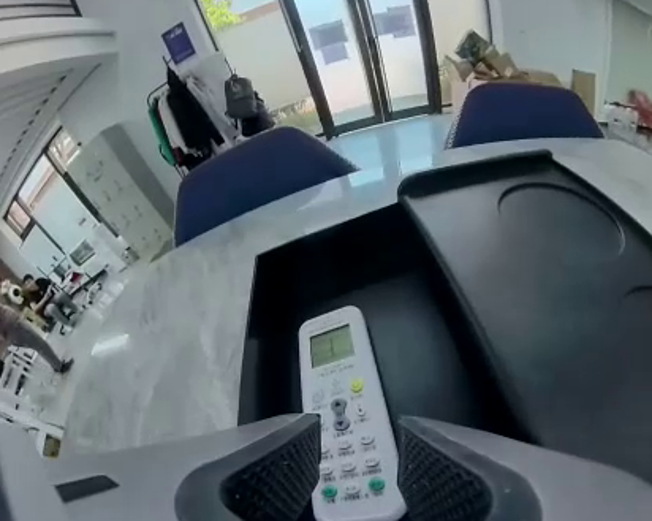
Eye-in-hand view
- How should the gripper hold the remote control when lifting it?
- It should grasp the remote gently by its long sides, avoiding pressure on the buttons and the screen.
- Quick one: depth of the surface at (238, 132) (millimeters)?
- About 2556 millimetres
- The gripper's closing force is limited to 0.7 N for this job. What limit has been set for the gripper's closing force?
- 0.7 N
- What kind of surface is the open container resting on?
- It is resting on a pale, glossy table with a marble-like pattern.
- I want to know how far the surface at (160, 372) is from the camera. (in millimeters)
- About 213 millimetres
- Please report the distance between the lens and the surface at (304, 453). (in millimeters)
- About 81 millimetres
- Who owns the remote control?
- The photo does not show that.
- I want to know how far the black lid at (572, 300) is from the camera. (in millimeters)
- About 69 millimetres
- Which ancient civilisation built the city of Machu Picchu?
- The Inca civilisation.
